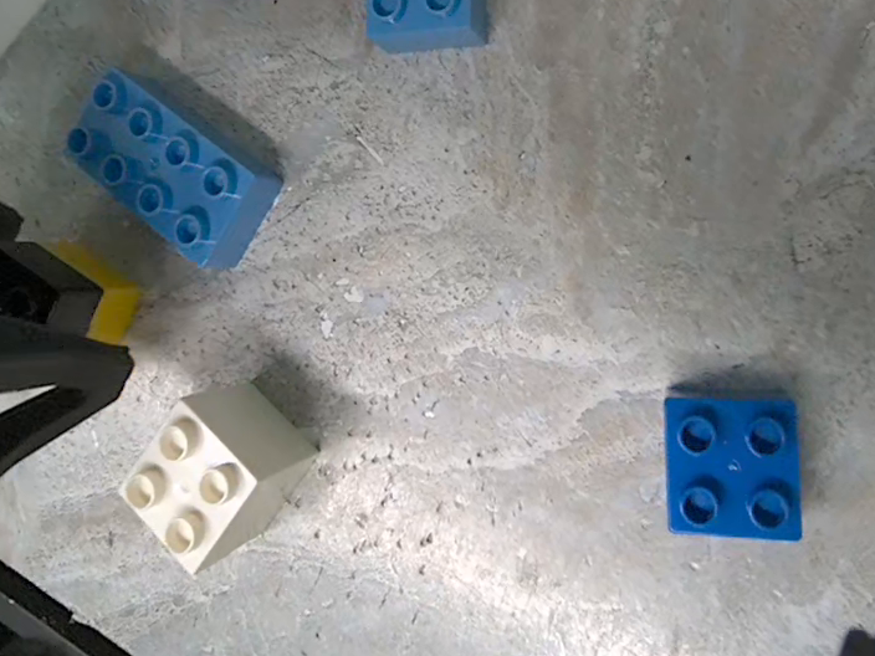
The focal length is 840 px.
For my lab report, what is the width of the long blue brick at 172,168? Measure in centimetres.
around 3 centimetres
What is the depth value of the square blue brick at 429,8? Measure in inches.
around 9 inches
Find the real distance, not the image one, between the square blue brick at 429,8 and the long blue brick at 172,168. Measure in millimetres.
around 90 millimetres
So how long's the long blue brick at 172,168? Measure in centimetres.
around 7 centimetres
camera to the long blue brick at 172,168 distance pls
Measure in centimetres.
around 25 centimetres
